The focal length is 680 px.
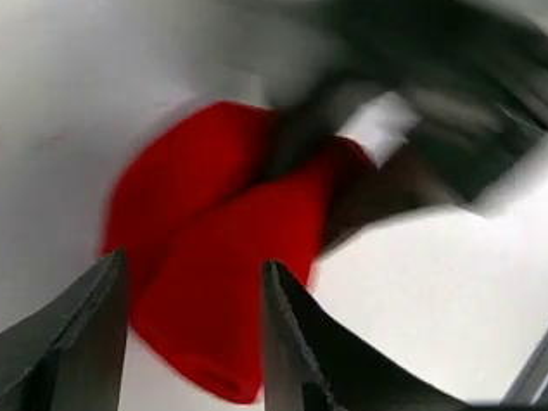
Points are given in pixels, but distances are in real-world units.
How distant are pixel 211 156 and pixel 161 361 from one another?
0.067 meters

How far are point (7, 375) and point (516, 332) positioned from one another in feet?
0.979

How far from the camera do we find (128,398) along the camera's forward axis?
0.671ft

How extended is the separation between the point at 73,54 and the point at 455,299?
19.8 cm

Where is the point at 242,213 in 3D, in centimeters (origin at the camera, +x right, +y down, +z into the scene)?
(-0.9, 0.2, 19.1)

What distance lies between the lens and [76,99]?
7.76 inches

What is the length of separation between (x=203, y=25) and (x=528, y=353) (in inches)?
9.08

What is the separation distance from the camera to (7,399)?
7.2 centimetres

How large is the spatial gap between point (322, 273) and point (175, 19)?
0.107m

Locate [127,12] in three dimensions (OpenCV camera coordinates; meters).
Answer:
(-0.046, -0.061, 0.208)

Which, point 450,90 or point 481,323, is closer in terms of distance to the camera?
point 450,90

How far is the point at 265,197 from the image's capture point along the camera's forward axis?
0.636 feet

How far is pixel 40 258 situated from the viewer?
189 millimetres

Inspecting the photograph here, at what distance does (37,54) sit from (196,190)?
0.199 feet

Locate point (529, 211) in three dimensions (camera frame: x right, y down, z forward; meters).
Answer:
(0.127, 0.003, 0.348)

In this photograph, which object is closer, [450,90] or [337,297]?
[450,90]

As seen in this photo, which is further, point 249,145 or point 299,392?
point 249,145

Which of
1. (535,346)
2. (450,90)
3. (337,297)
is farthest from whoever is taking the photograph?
(535,346)

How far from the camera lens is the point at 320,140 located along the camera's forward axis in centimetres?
19.4

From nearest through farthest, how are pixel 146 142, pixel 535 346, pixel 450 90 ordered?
pixel 450 90
pixel 146 142
pixel 535 346

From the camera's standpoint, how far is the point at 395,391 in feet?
0.263

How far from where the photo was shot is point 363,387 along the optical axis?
0.268 ft

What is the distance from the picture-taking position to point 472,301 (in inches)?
12.41
